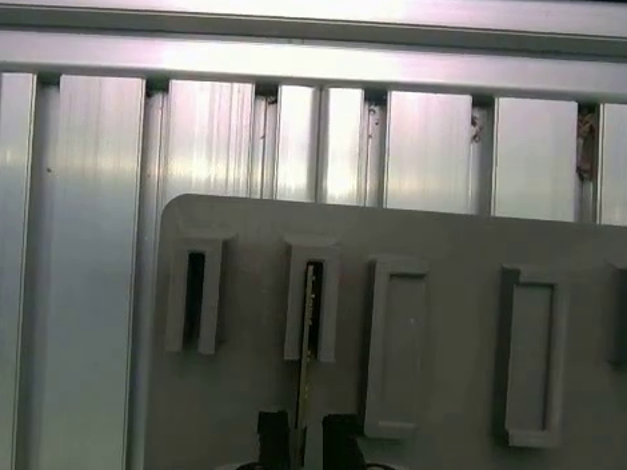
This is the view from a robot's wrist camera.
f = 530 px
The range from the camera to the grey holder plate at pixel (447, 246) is 19cm.
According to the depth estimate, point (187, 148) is 19cm from the camera.
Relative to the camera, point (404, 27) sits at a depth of 19cm.
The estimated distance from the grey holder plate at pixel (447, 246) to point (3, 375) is 16cm.
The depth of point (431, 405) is 19cm.
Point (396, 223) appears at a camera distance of 19cm.
